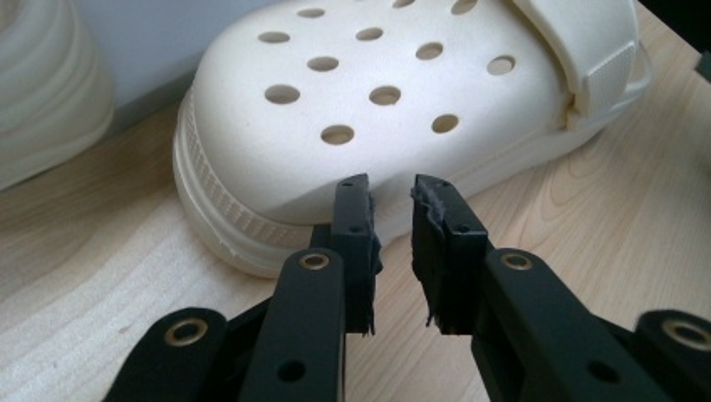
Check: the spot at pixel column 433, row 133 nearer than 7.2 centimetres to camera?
no

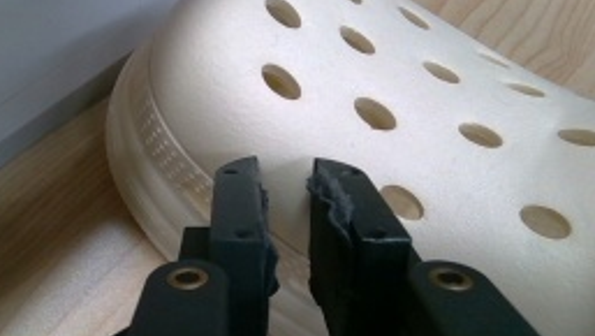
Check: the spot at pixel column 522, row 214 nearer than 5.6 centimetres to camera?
no

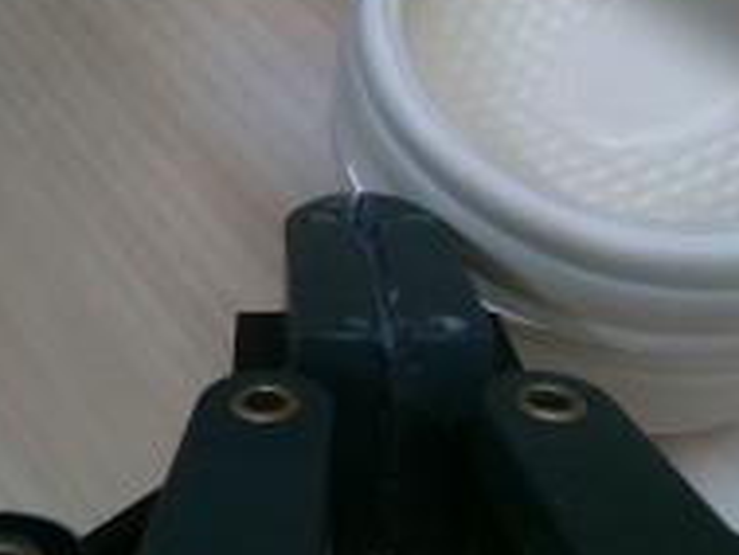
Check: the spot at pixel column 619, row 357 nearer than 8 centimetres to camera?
no

